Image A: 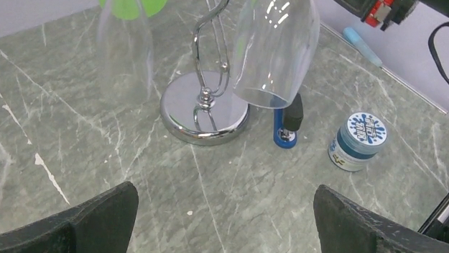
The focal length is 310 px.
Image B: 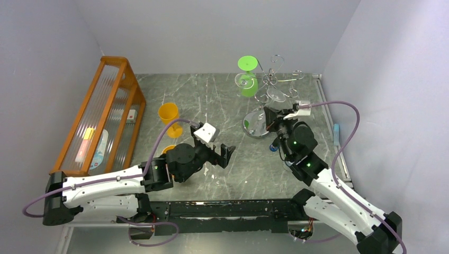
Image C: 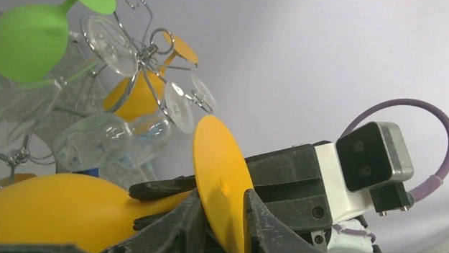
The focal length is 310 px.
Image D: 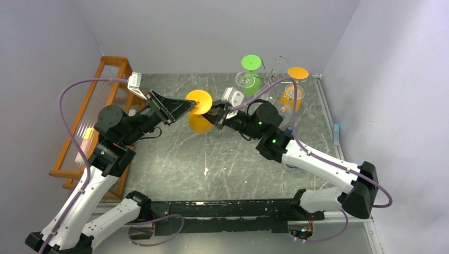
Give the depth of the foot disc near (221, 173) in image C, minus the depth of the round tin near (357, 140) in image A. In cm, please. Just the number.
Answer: -27.7
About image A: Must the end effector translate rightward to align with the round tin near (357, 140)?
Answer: Yep
